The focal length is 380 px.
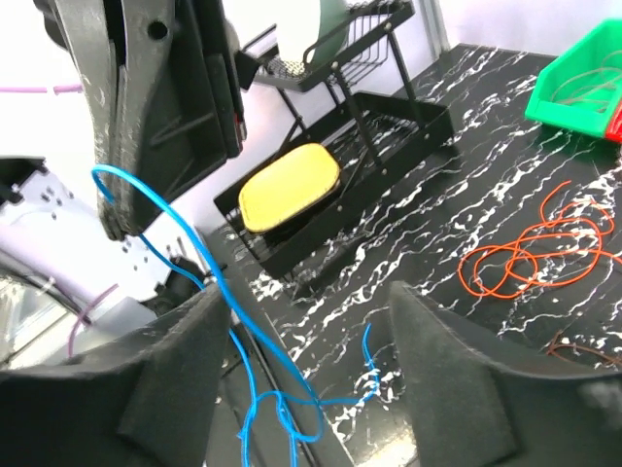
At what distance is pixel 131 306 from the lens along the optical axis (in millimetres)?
787

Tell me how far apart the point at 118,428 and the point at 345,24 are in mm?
623

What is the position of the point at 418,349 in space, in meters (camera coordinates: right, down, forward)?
(0.030, 0.032, 0.109)

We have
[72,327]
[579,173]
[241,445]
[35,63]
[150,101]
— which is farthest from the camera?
[72,327]

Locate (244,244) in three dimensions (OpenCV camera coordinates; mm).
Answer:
(-137, 13, 741)

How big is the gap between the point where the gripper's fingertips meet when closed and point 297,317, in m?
0.435

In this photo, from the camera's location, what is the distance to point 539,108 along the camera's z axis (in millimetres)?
571

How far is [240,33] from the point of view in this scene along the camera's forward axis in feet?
2.344

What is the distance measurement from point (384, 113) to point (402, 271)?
41.3 cm

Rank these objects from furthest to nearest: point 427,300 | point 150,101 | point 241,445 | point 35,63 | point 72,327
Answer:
point 72,327 → point 35,63 → point 241,445 → point 150,101 → point 427,300

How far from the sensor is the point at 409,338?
11.9cm

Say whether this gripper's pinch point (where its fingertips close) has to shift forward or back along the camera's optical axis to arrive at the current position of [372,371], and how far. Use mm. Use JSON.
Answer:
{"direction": "forward", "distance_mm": 319}

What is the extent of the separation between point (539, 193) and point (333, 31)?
377 millimetres

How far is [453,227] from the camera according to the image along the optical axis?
1.813 feet

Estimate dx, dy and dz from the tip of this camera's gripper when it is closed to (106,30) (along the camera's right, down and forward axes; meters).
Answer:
(-0.081, -0.102, 0.000)

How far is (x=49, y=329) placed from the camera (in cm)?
87.3

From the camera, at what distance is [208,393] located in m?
0.114

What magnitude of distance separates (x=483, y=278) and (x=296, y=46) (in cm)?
46.0

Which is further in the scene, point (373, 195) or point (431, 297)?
point (373, 195)

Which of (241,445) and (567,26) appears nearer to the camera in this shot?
(241,445)

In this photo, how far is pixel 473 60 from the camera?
2.641 ft

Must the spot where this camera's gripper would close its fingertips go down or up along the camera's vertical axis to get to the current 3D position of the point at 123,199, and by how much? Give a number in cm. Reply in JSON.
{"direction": "up", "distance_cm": 3.2}

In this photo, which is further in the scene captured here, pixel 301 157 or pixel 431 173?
pixel 301 157

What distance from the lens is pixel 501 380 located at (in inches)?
2.42

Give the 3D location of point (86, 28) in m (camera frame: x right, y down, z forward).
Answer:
(-0.089, -0.081, 0.147)

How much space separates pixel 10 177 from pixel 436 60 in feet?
2.762

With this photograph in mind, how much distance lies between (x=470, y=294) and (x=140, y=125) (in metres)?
0.441
